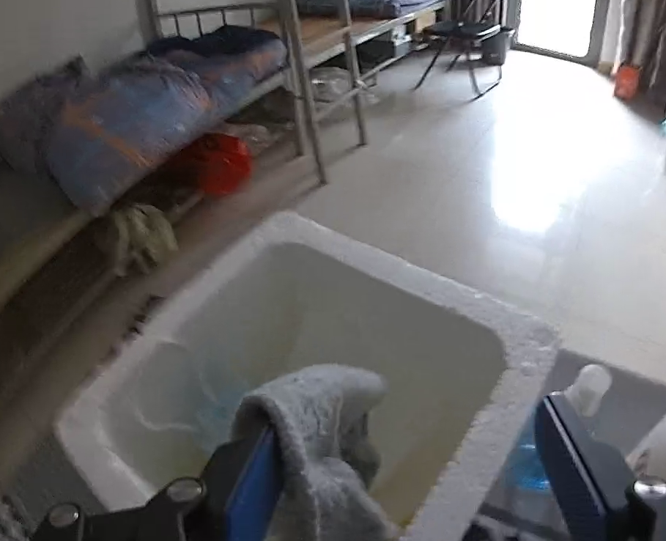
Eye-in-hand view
The spot at pixel (x=71, y=365) lies at roughly 135 centimeters from the camera.
The spot at pixel (x=143, y=71) lies at roughly 123 centimeters from the camera.
The spot at pixel (x=573, y=429) lies at roughly 9 centimeters from the camera.
The spot at pixel (x=294, y=141) lies at roughly 220 centimeters from the camera.
